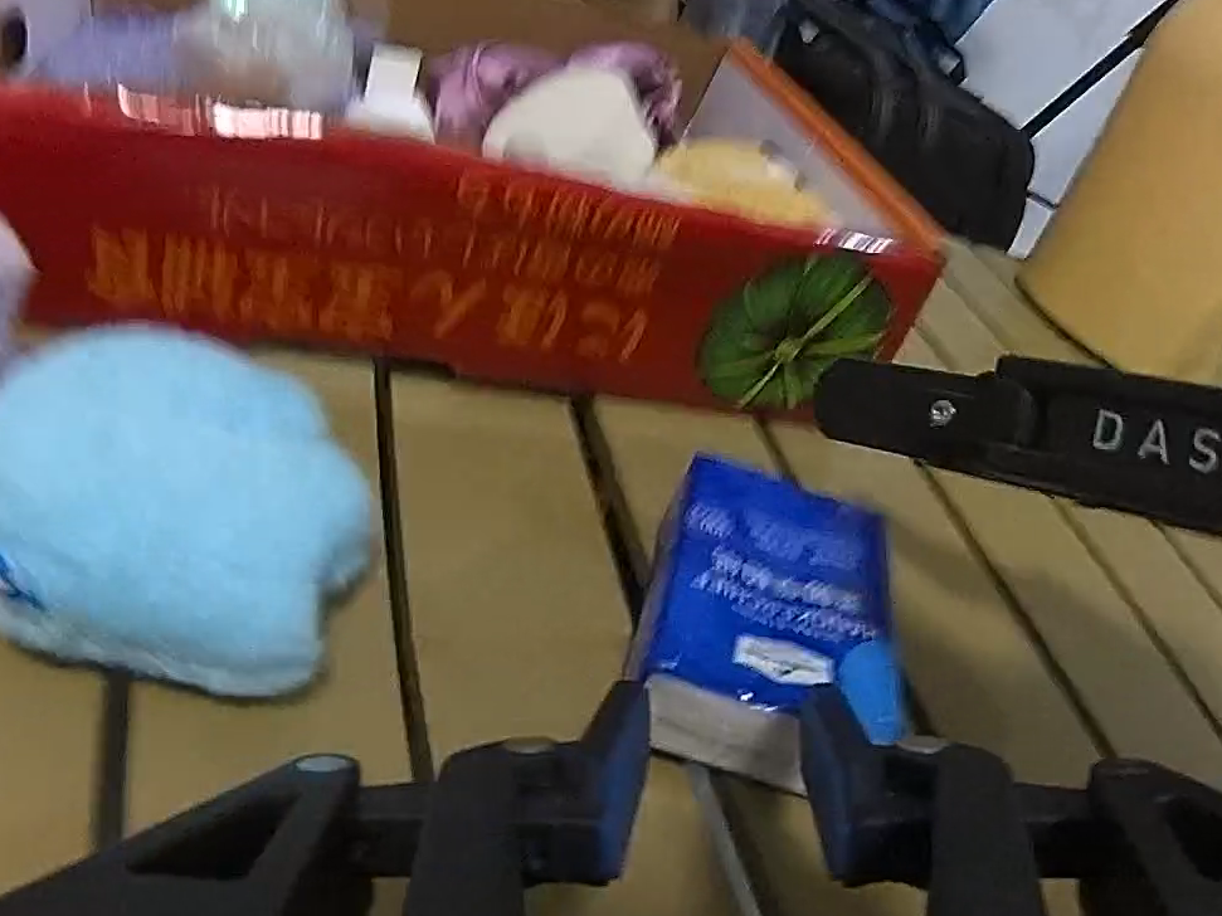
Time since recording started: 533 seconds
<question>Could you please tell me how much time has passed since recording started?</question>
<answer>533 seconds have passed since recording started.</answer>
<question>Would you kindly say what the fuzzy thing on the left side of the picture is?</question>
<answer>A light blue plush item</answer>
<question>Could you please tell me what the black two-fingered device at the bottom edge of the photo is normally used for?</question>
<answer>It is normally used for gripping and picking up objects.</answer>
<question>Wider than 2 centimeters? I mean the blue tissue pack near (765, 592). Reply YES or NO.</question>
<answer>YES.</answer>
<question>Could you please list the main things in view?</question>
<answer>Red box of soft items, light blue plush, blue packet, black gripper, black bag, slatted surface</answer>
